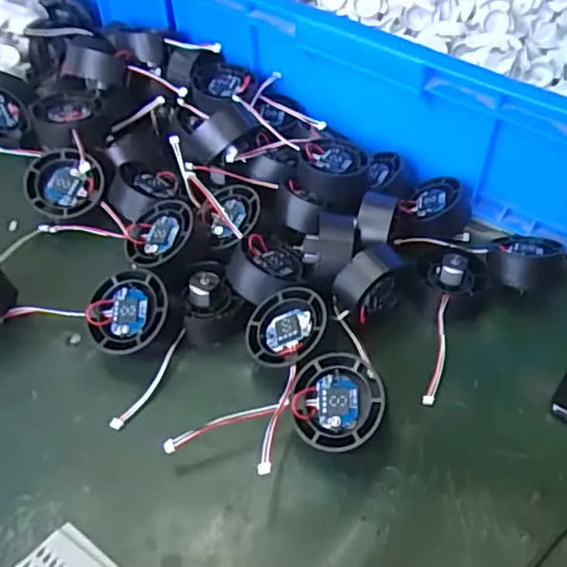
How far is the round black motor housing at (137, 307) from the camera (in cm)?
37.3
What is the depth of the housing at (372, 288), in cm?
39.7
